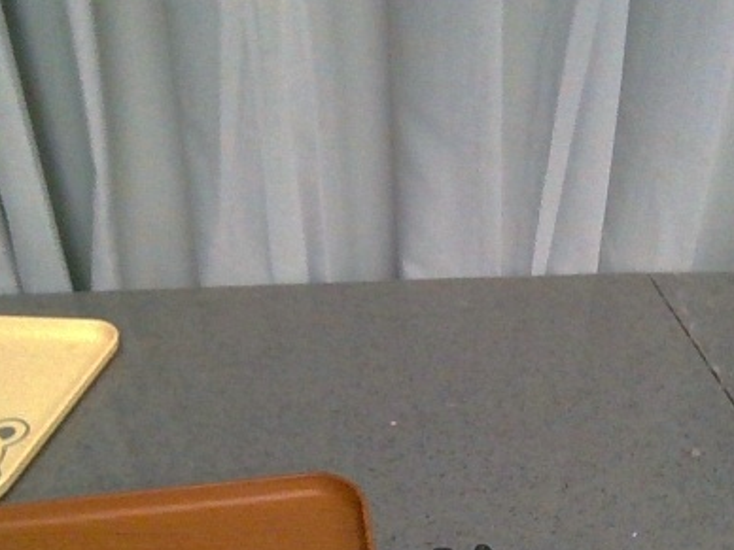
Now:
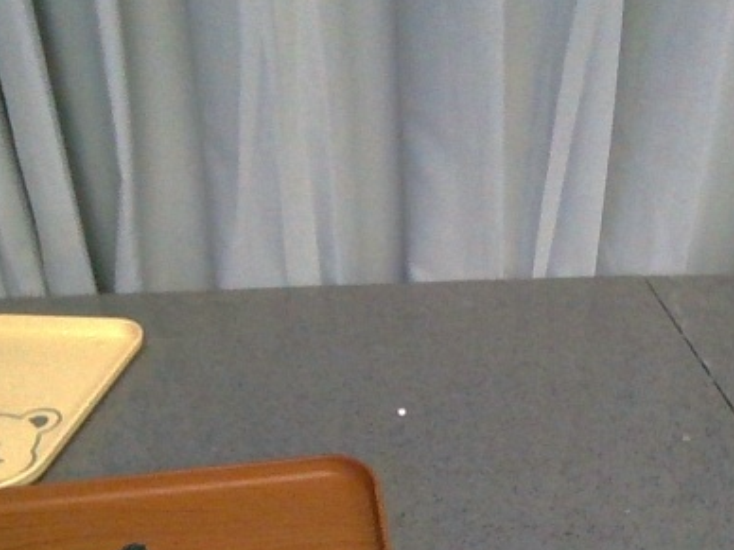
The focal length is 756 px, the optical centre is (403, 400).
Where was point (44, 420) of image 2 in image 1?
[11, 431]
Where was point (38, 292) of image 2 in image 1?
[10, 288]
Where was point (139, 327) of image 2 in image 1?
[114, 329]
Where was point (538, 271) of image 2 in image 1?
[537, 267]
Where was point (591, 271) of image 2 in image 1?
[593, 267]
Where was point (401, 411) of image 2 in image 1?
[392, 421]
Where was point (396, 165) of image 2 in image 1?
[387, 156]
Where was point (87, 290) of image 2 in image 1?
[62, 287]
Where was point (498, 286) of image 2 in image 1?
[495, 284]
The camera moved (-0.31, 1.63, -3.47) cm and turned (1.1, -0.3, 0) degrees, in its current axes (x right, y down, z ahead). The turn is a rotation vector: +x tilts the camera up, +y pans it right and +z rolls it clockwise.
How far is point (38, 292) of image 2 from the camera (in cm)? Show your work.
Same point in image 1: (10, 288)
Lens distortion: small
Without the rotation = (10, 288) rotated by (-1.1, 0.3, 0) degrees = (16, 303)
Disparity in x = 16 - 38 = -22 px
Pixels from centre = 16 - 403 = -387 px
Depth = (focal length · move right - pixels from centre · move ahead) / disparity = (756 · (-0.31) - (-387) · (-3.47)) / (-22) = (-234.36 - 1342.89) / (-22) = -1577.25 / (-22) = 71.7 cm
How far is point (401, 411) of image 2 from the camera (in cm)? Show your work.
Same point in image 1: (392, 421)
Lens distortion: small
Without the rotation = (392, 421) rotated by (-1.1, 0.3, 0) degrees = (396, 436)
Disparity in y = 436 - 411 = 25 px
Pixels from centre = 436 - 400 = 36 px
Depth = (focal length · move down - pixels from centre · move ahead) / disparity = (756 · 1.63 - 36 · (-3.47)) / 25 = (1232.28 - (-124.92)) / 25 = 1357.2 / 25 = 54.3 cm
